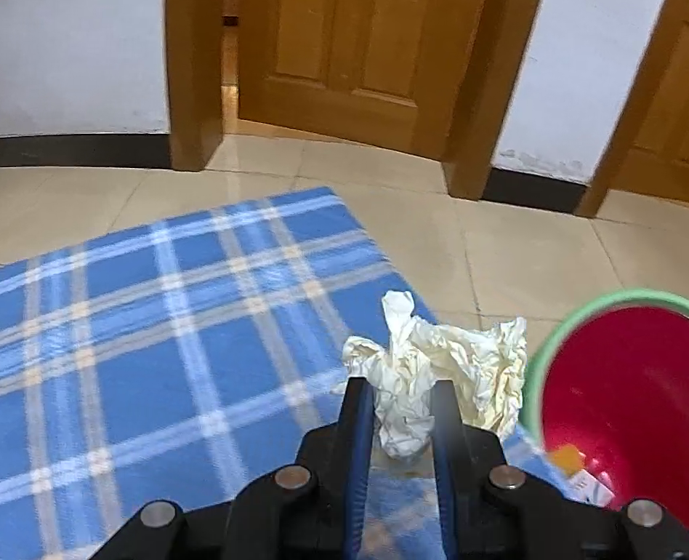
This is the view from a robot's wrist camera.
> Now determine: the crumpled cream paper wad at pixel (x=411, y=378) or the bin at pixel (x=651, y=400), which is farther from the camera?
bin
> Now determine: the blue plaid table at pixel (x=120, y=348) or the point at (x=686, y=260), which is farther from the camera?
point at (x=686, y=260)
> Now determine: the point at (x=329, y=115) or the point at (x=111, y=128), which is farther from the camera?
point at (x=329, y=115)
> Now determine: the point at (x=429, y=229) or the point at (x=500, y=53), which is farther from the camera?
point at (x=429, y=229)
